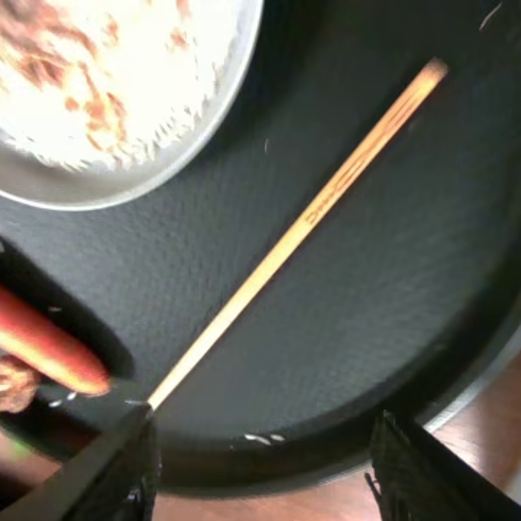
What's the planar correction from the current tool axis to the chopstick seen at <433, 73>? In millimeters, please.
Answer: 62 millimeters right; 62 millimeters up
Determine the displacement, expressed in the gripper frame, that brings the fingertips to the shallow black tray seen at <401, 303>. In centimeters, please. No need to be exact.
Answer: 6 centimeters right; 3 centimeters down; 11 centimeters forward
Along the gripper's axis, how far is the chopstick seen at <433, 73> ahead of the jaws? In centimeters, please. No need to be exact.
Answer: 12 centimeters
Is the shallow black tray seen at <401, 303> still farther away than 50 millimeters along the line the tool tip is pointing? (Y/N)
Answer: Y
